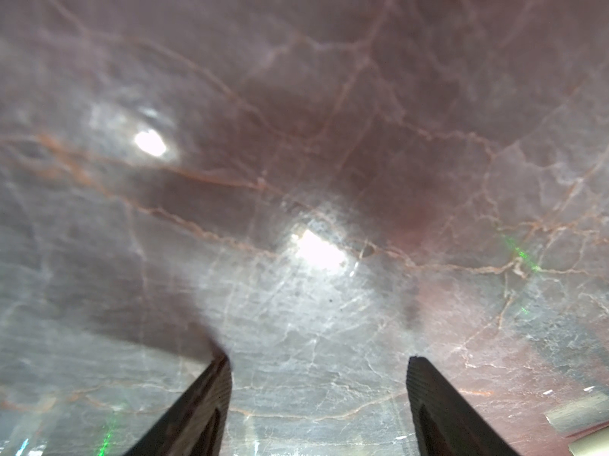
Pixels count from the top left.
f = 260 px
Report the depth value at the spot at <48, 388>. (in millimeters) 93mm
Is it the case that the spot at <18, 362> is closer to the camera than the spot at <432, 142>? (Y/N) N
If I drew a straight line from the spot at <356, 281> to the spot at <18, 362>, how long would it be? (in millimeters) 105mm
